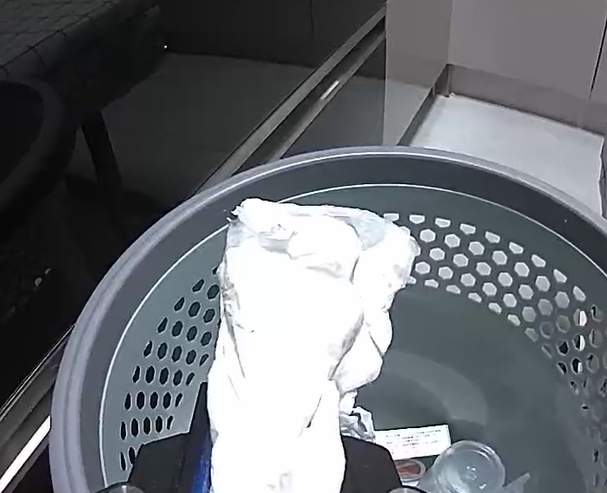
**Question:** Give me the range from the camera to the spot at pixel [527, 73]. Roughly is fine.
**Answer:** 1112 mm

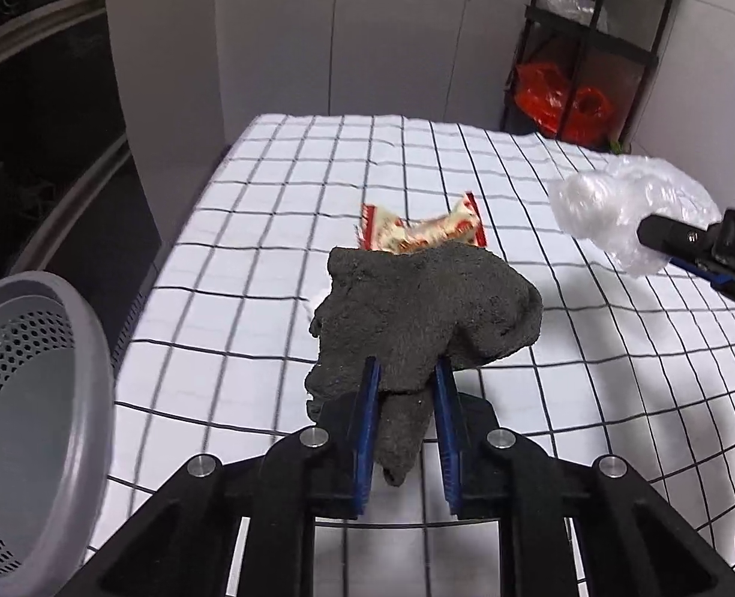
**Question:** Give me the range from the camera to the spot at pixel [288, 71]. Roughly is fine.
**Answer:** 919 mm

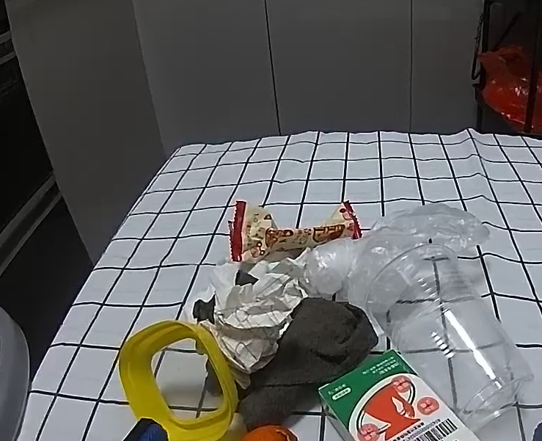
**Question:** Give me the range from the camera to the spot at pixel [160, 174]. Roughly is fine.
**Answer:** 578 mm

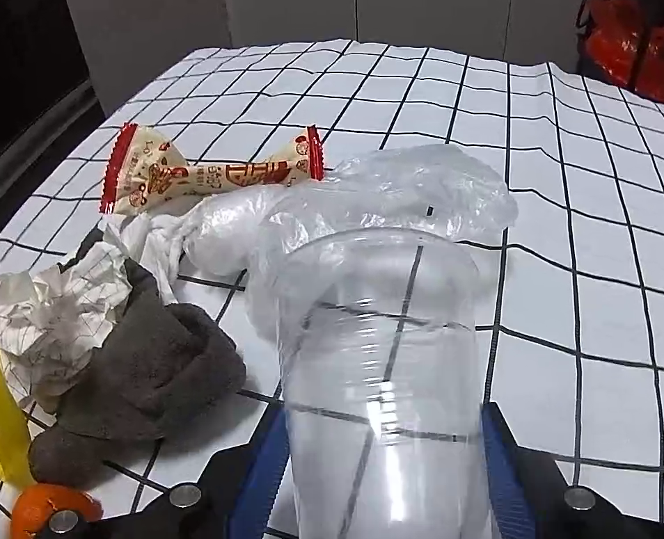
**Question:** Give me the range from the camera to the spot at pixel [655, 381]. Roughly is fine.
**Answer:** 138 mm

